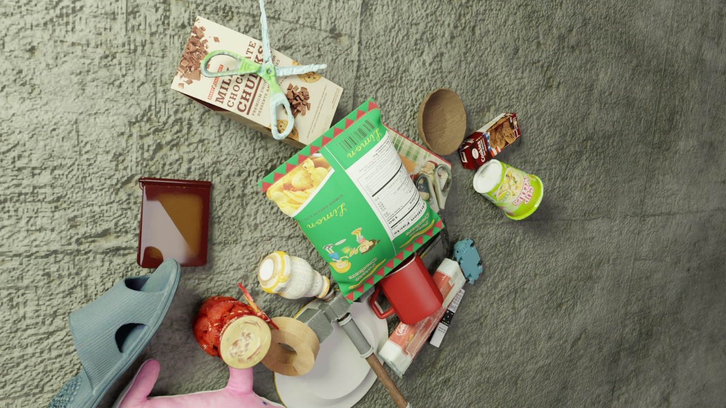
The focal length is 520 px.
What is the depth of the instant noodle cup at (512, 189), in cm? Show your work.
Edge pixels: (473, 176), (540, 203)
Actual size ≈ 14.0 cm
Size in pixels = √((540 - 473)² + (203 - 176)²) = 72 px
Distance = focal length · actual size / size in pixels = 520 · 14.0 / 72 = 101.1 cm
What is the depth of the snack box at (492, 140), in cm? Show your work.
Edge pixels: (460, 160), (517, 118)
Actual size ≈ 13.6 cm
Size in pixels = √((517 - 460)² + (160 - 118)²) = 71 px
Distance = focal length · actual size / size in pixels = 520 · 13.6 / 71 = 99.6 cm
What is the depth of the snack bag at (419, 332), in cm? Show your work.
Edge pixels: (458, 263), (389, 366)
Actual size ≈ 22.8 cm
Size in pixels = √((458 - 389)² + (366 - 263)²) = 124 px
Distance = focal length · actual size / size in pixels = 520 · 22.8 / 124 = 95.6 cm
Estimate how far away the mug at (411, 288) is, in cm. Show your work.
Edge pixels: (376, 314), (432, 277)
Actual size ≈ 11.5 cm
Size in pixels = √((432 - 376)² + (314 - 277)²) = 67 px
Distance = focal length · actual size / size in pixels = 520 · 11.5 / 67 = 89.3 cm
